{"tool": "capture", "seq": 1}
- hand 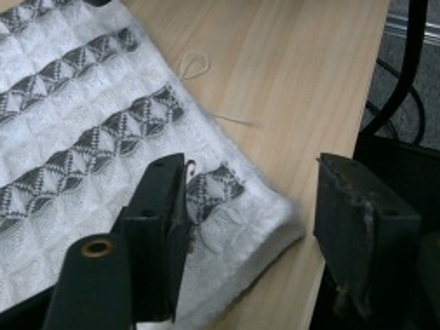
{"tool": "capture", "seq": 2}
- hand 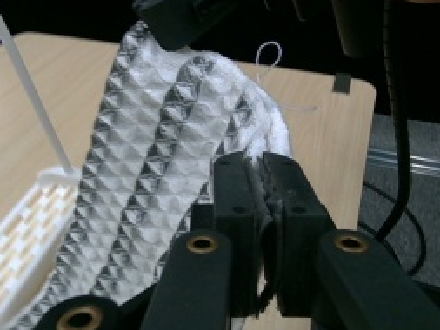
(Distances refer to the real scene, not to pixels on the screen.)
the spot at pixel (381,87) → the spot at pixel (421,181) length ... 0.335 meters
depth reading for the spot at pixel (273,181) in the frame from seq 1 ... 0.121 meters
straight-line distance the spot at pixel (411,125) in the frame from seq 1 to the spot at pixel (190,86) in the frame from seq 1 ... 0.904 meters
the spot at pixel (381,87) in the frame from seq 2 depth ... 1.156 meters
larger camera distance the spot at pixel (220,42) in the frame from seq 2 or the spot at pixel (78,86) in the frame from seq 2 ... the spot at pixel (220,42) in the frame from seq 2
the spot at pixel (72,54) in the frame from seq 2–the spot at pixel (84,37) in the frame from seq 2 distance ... 0.915 meters
